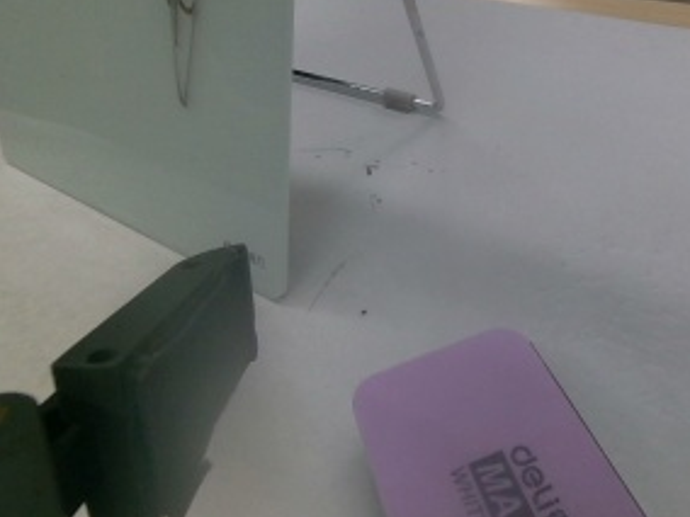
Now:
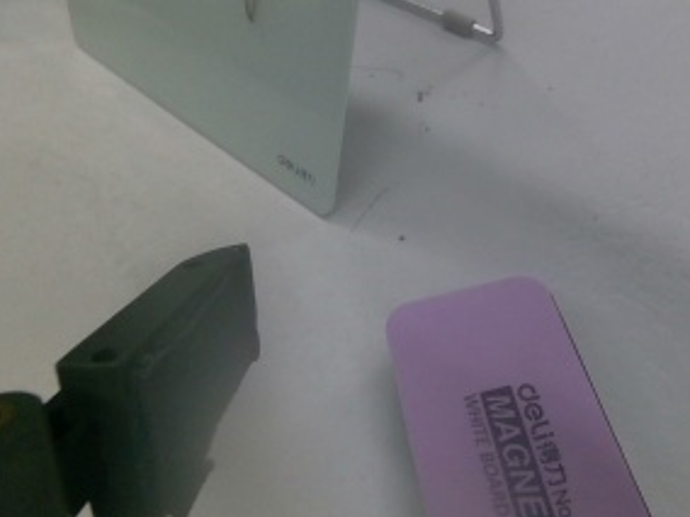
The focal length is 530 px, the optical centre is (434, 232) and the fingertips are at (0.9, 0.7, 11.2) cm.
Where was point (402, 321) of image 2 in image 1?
[369, 393]
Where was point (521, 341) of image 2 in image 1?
[506, 397]
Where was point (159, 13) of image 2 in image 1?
[89, 115]
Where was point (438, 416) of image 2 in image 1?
[423, 499]
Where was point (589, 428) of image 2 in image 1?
[596, 488]
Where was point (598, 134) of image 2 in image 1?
[553, 185]
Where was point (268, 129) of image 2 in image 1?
[210, 216]
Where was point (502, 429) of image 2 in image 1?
[499, 504]
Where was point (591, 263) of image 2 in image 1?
[567, 310]
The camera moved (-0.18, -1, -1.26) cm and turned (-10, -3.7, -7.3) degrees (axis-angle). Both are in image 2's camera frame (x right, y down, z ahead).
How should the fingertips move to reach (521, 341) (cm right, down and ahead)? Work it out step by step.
Same point in image 1: (506, 397)
Lens distortion: small
Without the rotation = (506, 397) rotated by (10, 3.7, 7.3) degrees = (522, 311)
Shift in y = 311 - 341 = -30 px
Pixels from centre = 311 - 232 = 79 px
Depth = (focal length * move down - pixels from centre * move ahead) / shift = (530 * (-1) - 79 * (-1.26)) / (-30) = (-530 - (-99.54)) / (-30) = -430.46 / (-30) = 14.3 cm
Right of the camera = (x - centre x) * depth / focal length = (521 - 434) * 14.3 / 530 = 2.3 cm
Down from the camera = (y - centre y) * depth / focal length = (341 - 232) * 14.3 / 530 = 2.9 cm
From the fingertips = (right, down, depth) - fingertips = (2.3, 2.9, 14.3) - (0.9, 0.7, 11.2) = (1.4, 2.2, 3.1) cm
Between the fingers? no
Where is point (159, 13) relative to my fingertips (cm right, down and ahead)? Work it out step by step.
Same point in image 1: (89, 115)
Lens distortion: small
Without the rotation = (89, 115) rotated by (10, 3.7, 7.3) degrees = (140, -23)
Shift in y = -23 - 13 = -36 px
Pixels from centre = -23 - 232 = -255 px
Depth = (focal length * move down - pixels from centre * move ahead) / shift = (530 * (-1) - (-255) * (-1.26)) / (-36) = (-530 - 321.3) / (-36) = -851.3 / (-36) = 23.6 cm
Right of the camera ~ -12.4 cm
Down from the camera ~ -9.9 cm
From the fingertips = (right, down, depth) - fingertips = (-12.4, -9.9, 23.6) - (0.9, 0.7, 11.2) = (-13.3, -10.6, 12.4) cm
Between the fingers? no
